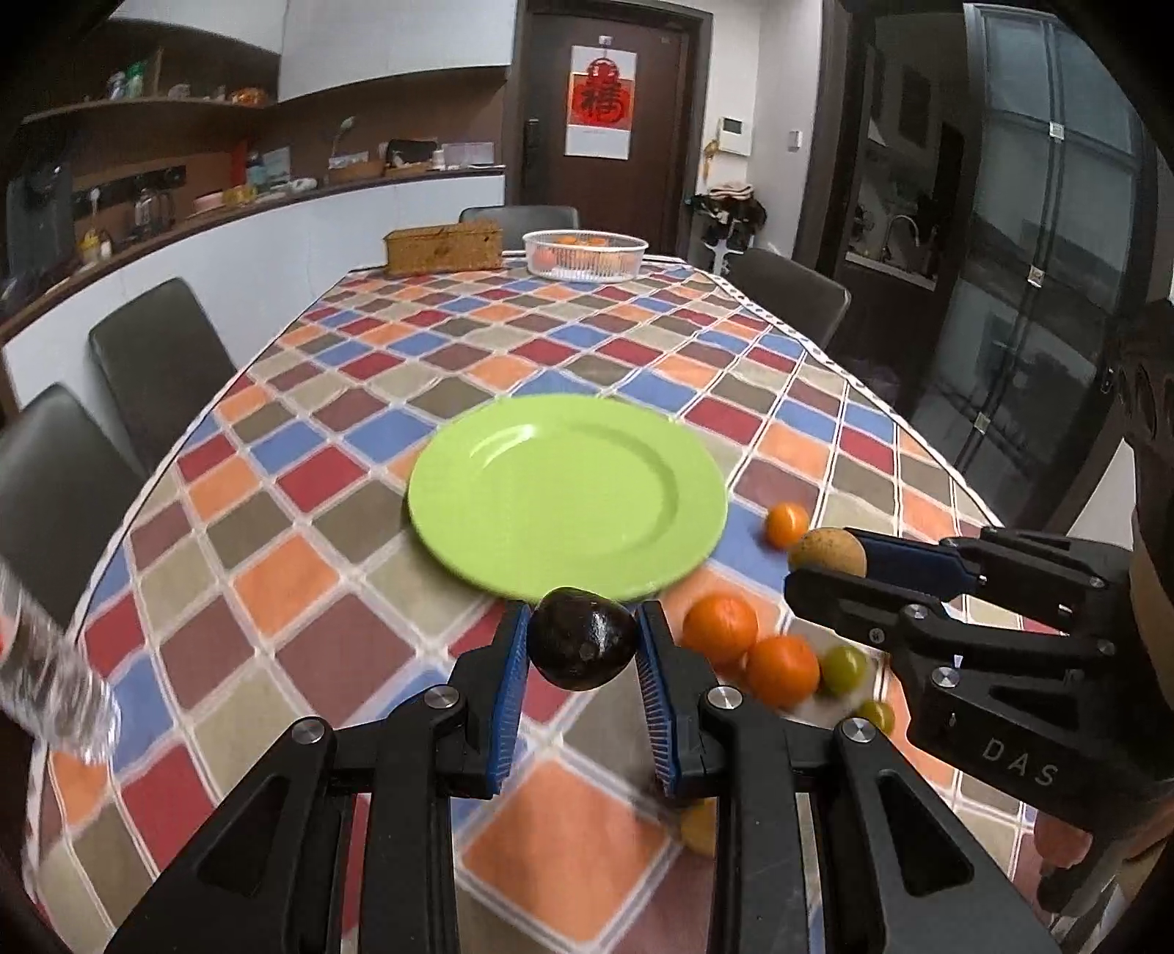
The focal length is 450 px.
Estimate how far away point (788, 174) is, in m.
1.506
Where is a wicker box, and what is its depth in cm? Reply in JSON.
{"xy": [467, 246], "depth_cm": 82.5}
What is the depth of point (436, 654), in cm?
22.1
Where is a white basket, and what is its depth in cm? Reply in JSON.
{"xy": [617, 260], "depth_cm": 81.3}
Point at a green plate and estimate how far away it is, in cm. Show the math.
Pixel: (532, 494)
Endpoints: (408, 500), (725, 495)
Span in pixels = sqrt((725 - 408)^2 + (500 - 495)^2) = 317 px
Physical span ≈ 21.5 cm
Distance = focal length * physical span / span in pixels = 450 * 21.5 / 317 = 30.5 cm
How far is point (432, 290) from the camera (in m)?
0.739
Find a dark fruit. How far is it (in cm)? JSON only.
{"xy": [580, 637], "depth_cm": 10.7}
